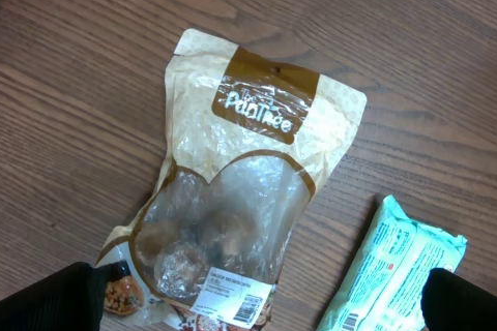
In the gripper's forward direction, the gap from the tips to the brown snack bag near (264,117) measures 6.7 inches.
